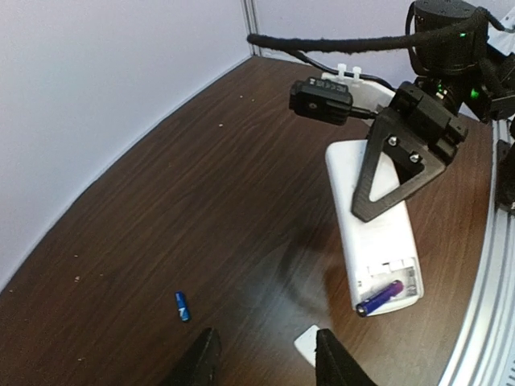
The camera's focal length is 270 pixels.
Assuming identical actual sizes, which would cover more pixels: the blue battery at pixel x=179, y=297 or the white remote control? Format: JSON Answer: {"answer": "the white remote control"}
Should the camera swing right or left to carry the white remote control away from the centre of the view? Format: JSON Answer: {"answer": "left"}
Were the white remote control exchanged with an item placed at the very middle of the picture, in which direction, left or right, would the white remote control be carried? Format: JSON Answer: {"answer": "left"}
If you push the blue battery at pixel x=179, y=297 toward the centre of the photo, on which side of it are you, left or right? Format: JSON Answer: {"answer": "left"}
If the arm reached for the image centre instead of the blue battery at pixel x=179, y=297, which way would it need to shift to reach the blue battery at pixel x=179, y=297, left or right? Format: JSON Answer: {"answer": "left"}
